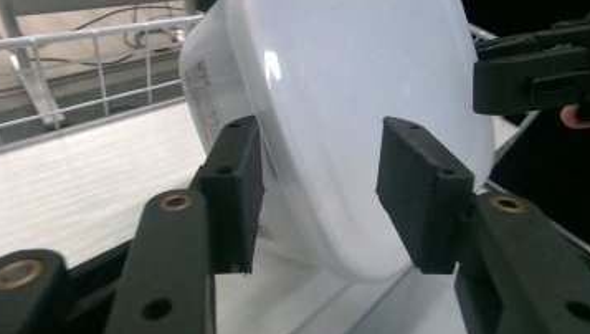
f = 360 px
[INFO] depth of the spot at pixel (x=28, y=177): 15.4 inches
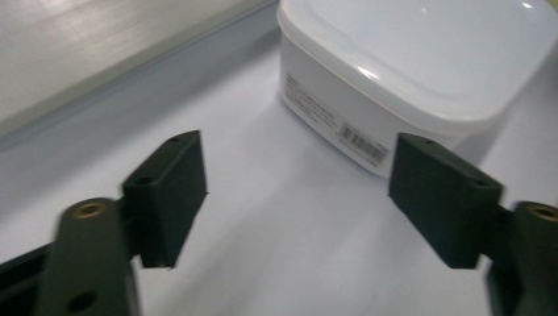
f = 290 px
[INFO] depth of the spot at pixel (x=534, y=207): 2.7 inches
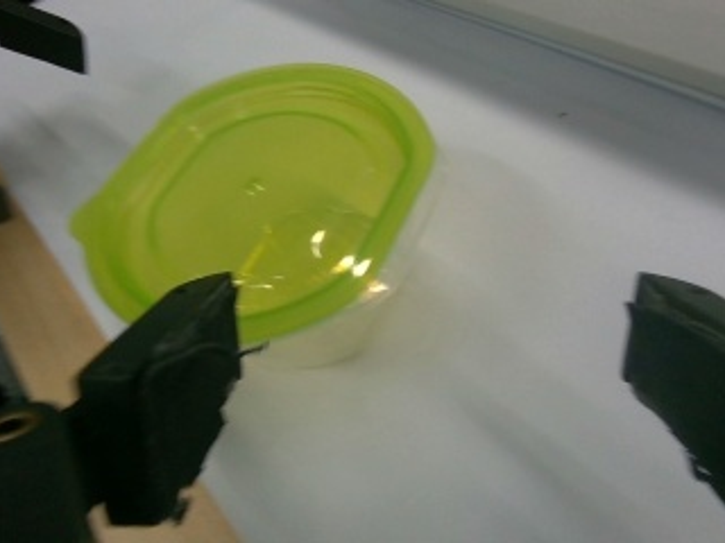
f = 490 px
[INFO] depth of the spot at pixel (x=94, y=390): 2.5 inches
